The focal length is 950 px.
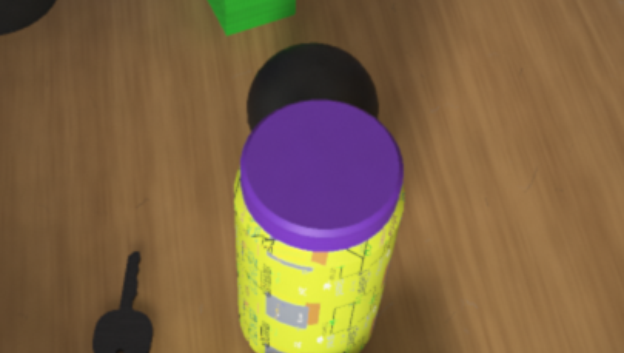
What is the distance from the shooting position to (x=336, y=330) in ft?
1.29

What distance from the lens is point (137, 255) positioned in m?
0.46

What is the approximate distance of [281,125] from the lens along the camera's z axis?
350 mm

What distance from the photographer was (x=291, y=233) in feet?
1.08
